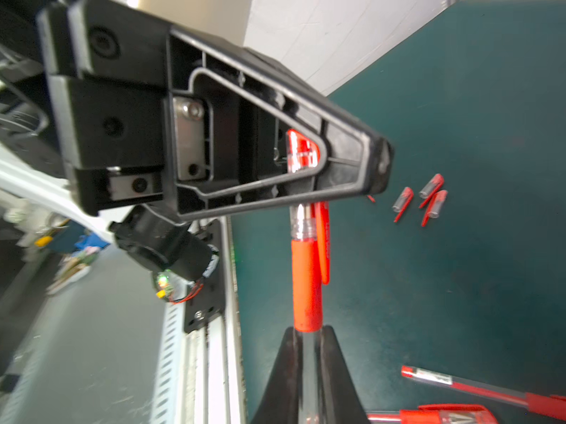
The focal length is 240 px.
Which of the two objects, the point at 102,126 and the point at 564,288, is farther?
the point at 564,288

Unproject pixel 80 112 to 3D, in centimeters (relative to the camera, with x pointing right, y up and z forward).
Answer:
(-6.6, 3.1, 8.5)

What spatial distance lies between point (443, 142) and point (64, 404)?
697 millimetres

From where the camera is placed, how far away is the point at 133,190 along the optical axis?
10.9cm

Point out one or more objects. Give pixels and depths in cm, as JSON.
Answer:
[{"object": "held pen", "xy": [305, 278], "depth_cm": 8.4}]

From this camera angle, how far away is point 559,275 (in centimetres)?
18.3

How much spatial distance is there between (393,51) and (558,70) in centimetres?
34.6

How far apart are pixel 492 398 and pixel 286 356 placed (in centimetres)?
20.2

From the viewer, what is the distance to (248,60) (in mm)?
80

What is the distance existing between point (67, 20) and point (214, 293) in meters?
0.342

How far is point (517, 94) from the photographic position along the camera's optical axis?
30.4 centimetres

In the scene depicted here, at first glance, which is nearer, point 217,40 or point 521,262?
point 217,40

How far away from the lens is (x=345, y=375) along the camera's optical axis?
69mm

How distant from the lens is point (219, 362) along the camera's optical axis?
0.312 metres

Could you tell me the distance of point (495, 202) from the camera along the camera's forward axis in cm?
24.2

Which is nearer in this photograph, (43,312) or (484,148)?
(484,148)

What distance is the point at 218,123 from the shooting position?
0.338 feet

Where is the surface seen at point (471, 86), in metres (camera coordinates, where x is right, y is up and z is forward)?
(0.310, 0.192, 0.358)
